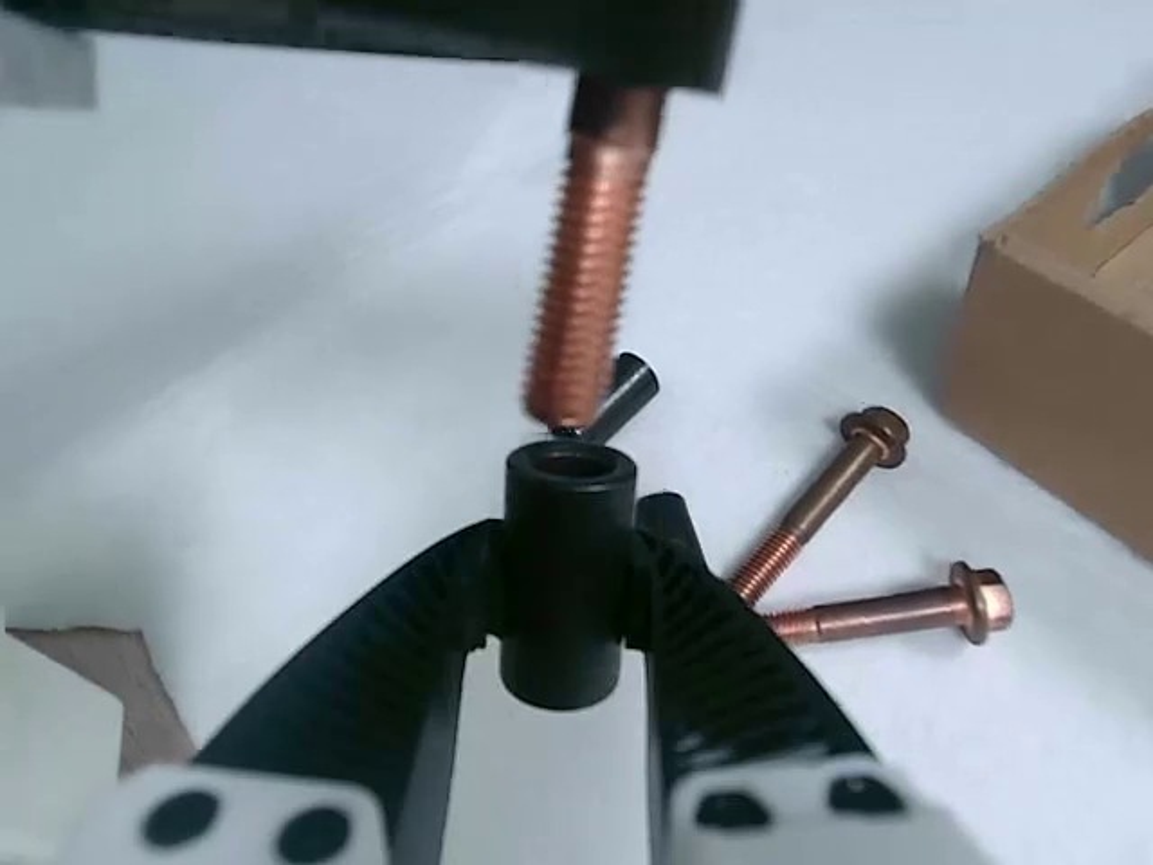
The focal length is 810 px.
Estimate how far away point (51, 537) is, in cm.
25.4
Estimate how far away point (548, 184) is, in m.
0.341
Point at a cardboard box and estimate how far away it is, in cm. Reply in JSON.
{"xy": [1051, 361], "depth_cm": 19.8}
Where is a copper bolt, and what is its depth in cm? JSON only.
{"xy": [615, 125], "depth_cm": 8.3}
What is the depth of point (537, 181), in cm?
34.4
